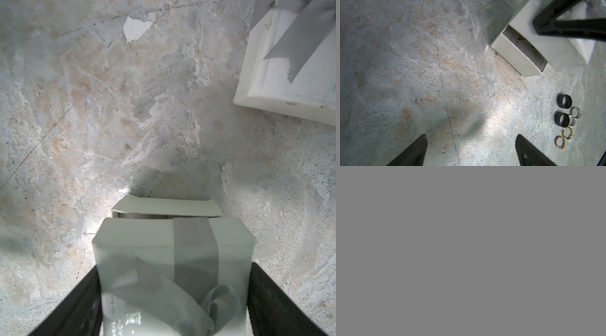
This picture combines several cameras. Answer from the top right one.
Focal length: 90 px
Tell me the sideways offset of the lid at pixel (548, 47) relative to the end effector.
Approximately 7.7 centimetres right.

Suppose you drive the end effector forward by 8 centimetres. Would you still come up short of the lid at pixel (548, 47)? Reply YES or NO.
NO.

My camera shows the lid at pixel (548, 47); should I move up or down in this frame to point straight at it?
The gripper should go up.

